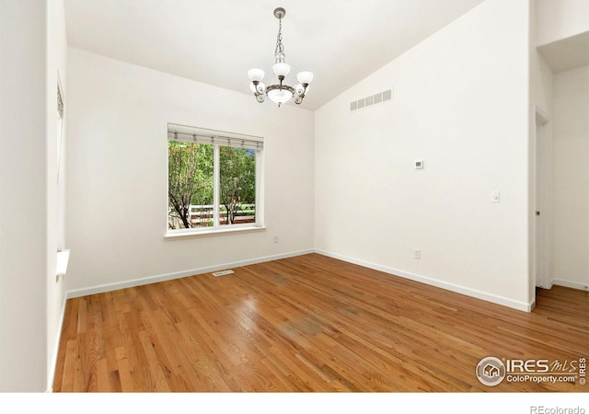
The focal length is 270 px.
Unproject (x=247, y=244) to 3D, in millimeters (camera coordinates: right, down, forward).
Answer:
(-820, 645, 4613)

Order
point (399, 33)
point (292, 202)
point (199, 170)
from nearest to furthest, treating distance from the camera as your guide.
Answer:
point (399, 33) < point (199, 170) < point (292, 202)

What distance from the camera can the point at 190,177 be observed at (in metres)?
4.18

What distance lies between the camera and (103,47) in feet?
10.3

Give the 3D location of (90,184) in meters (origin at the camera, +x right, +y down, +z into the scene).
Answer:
(-2.47, -0.27, 3.23)

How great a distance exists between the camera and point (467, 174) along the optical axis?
3236mm

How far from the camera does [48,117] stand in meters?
1.45

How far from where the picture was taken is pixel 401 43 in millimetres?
3639

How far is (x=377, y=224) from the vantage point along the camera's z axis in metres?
4.29

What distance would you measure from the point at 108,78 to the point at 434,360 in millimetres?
4531

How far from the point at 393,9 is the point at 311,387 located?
379 centimetres

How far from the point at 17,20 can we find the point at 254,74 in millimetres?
1702

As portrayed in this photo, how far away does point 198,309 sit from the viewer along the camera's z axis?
2.86m

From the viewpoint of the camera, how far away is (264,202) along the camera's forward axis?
4789 millimetres

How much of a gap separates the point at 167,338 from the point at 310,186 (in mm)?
3808

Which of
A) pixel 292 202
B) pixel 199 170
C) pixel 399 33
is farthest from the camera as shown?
pixel 292 202

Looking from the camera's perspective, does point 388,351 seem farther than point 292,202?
No

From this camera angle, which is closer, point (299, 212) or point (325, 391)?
point (325, 391)

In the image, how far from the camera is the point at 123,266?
3.48 m

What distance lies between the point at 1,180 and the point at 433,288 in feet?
13.2

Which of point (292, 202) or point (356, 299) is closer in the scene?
point (356, 299)

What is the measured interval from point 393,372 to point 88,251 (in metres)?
3.52

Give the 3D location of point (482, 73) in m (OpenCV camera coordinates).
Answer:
(2.17, -1.55, 3.08)
